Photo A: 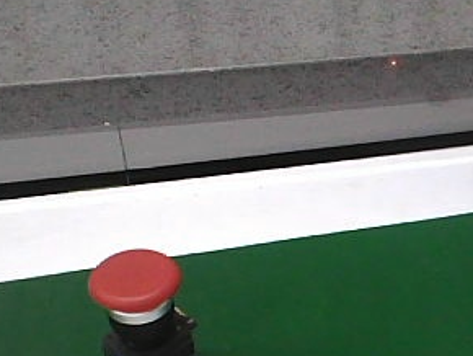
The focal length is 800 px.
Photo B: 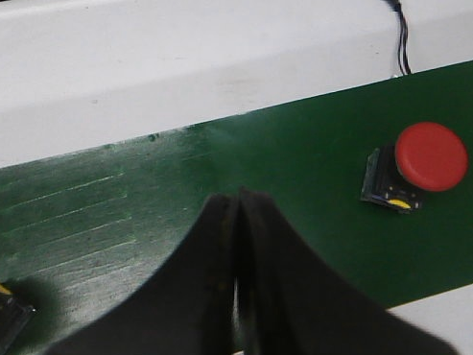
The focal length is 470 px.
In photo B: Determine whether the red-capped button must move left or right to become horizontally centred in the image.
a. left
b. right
a.
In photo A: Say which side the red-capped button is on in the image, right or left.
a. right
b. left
b.
